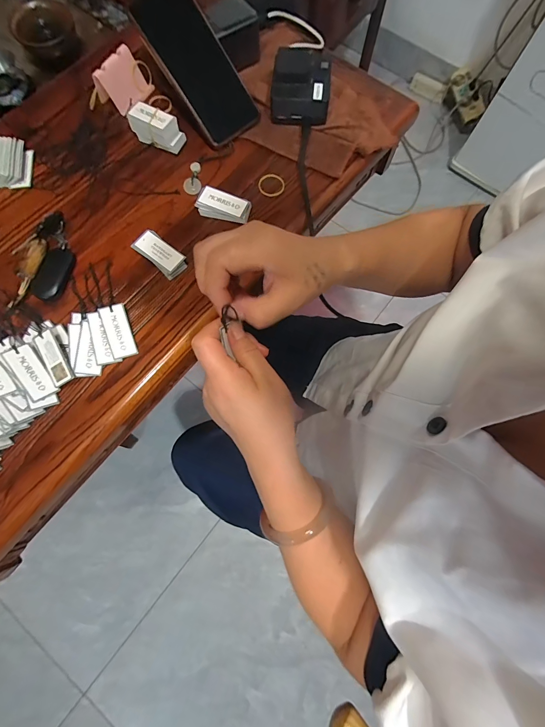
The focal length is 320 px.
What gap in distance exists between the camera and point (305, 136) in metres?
0.414

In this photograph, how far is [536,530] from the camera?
15.4 centimetres

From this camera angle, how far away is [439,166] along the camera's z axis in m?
1.294

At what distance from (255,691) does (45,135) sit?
1363mm

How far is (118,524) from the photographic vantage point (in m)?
1.027

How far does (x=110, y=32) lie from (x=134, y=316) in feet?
1.824

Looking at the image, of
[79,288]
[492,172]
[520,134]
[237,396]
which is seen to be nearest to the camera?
[237,396]

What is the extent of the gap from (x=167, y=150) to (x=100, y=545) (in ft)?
3.649

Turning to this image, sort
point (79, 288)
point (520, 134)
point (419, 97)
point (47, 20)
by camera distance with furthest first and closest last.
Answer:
point (419, 97), point (520, 134), point (47, 20), point (79, 288)

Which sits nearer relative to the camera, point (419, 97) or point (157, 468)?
point (157, 468)

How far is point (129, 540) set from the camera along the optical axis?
40.01 inches

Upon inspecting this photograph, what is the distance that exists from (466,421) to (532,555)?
0.066 meters

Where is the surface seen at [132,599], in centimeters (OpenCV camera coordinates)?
(-42.1, 70.7, 96.1)

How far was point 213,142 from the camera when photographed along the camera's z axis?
1.348 feet

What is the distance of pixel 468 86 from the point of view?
1239mm

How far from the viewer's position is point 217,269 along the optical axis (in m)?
0.226

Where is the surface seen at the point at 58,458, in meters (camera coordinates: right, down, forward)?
(-0.213, 0.094, 0.318)

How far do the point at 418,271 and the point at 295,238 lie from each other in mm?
146

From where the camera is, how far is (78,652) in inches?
37.43

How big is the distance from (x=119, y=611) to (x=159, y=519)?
26.9cm

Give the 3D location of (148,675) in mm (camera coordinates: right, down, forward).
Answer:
(-345, 865, 889)

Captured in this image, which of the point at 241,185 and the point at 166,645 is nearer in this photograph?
the point at 241,185

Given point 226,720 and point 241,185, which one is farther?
point 226,720
